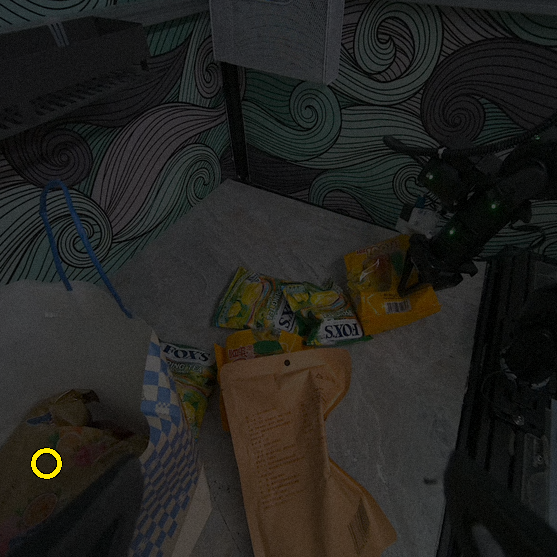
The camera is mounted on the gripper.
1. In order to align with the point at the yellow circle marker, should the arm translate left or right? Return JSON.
{"answer": "left"}
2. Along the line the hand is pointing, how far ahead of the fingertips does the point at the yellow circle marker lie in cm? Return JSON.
{"answer_cm": 18.7}
